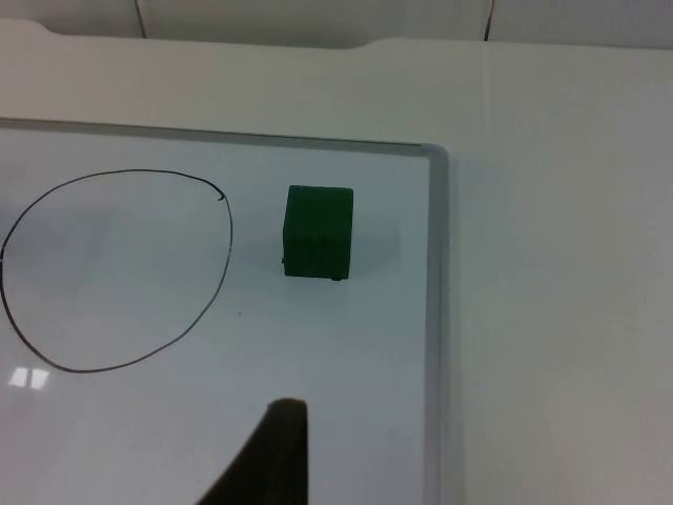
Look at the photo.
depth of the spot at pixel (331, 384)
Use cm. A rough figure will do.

42 centimetres from the camera.

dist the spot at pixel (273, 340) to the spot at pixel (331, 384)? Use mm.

It comes to 54 millimetres.

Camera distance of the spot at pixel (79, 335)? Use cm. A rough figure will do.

Approximately 45 centimetres.

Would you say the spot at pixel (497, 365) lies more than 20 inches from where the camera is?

No

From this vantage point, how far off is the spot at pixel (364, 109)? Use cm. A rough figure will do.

Somewhere near 64 centimetres.

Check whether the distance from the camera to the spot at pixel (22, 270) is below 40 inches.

Yes

